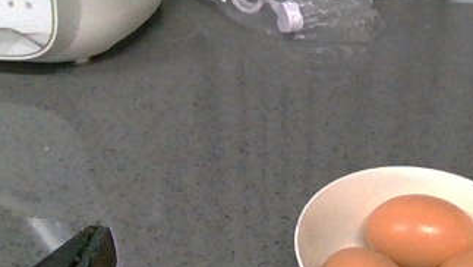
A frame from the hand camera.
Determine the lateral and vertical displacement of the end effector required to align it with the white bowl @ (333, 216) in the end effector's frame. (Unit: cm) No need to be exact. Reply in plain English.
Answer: It's 1 centimeter right and 13 centimeters down.
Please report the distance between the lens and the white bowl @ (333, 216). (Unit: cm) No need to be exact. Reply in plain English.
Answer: It's 31 centimeters away.
